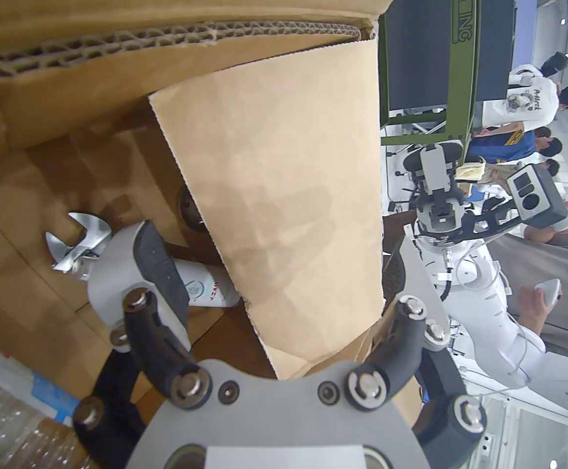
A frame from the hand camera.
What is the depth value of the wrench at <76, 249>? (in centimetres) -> 15.2 centimeters
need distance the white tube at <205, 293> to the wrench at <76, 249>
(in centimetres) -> 10.1 centimeters
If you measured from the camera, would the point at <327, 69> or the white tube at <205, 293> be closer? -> the point at <327, 69>
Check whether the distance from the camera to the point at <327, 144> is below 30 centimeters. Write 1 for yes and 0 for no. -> 1
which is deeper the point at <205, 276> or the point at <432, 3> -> the point at <432, 3>
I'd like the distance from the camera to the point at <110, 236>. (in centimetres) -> 17.2 centimeters
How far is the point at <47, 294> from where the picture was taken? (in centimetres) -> 15.1 centimeters
